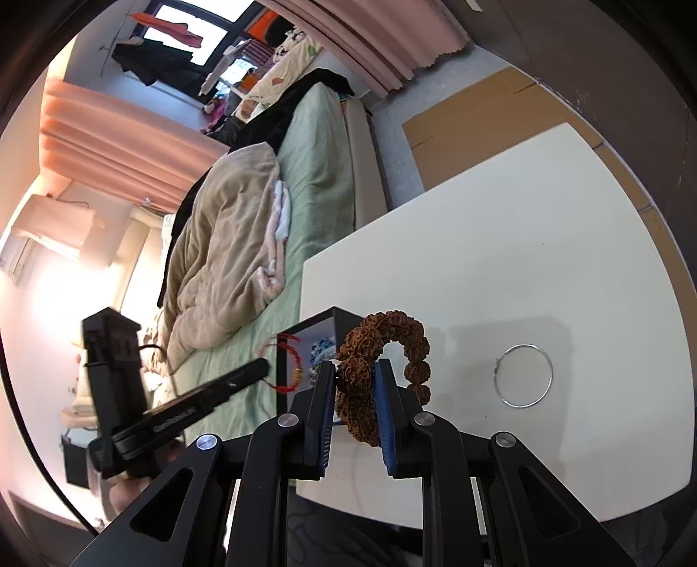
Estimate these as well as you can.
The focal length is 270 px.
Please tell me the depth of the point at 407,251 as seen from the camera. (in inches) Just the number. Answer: 11.8
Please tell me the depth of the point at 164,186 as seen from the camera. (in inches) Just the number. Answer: 66.9
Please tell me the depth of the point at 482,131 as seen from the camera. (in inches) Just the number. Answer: 30.7
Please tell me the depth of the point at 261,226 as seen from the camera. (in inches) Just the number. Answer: 22.8
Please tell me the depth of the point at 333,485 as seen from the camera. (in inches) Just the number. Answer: 10.4
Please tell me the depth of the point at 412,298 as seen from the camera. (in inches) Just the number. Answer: 10.9
